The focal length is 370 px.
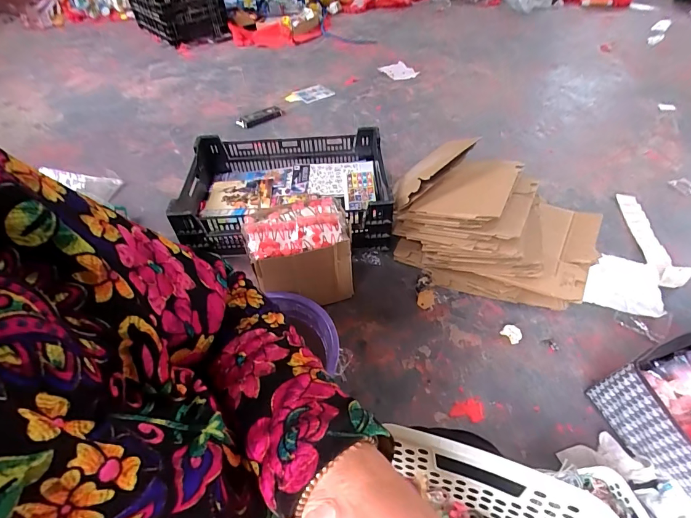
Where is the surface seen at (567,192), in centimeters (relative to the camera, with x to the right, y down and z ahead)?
(76.1, -22.9, 127.9)

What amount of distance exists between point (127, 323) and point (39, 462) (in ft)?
0.216

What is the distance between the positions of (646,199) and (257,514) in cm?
153.1

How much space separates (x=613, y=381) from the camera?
72.2cm

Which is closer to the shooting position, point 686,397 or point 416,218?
point 686,397

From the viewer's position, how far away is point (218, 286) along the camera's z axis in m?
0.295

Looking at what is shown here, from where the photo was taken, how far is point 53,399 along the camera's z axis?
0.162m

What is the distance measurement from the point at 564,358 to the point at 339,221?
622 millimetres

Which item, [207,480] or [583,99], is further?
[583,99]

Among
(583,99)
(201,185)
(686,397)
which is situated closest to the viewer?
(686,397)

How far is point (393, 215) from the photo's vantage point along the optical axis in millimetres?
1046

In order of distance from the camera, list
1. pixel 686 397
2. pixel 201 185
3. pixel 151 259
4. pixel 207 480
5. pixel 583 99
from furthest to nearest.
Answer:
pixel 583 99 → pixel 201 185 → pixel 686 397 → pixel 151 259 → pixel 207 480

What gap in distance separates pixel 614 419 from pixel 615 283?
1.362ft

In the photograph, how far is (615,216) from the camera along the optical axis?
1196 mm

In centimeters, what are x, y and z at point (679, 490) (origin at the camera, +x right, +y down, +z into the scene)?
(55.9, 38.8, 62.4)

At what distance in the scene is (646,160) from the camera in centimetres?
139.8

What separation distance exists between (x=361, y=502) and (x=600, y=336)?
0.962 m

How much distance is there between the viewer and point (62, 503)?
6.00 inches

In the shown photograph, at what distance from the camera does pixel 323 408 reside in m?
0.224

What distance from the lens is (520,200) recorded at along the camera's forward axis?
0.943m

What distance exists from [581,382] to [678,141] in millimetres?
1253

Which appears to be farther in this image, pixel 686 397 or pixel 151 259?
pixel 686 397

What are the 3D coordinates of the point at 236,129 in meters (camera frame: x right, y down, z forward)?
(-0.517, -0.613, 1.766)
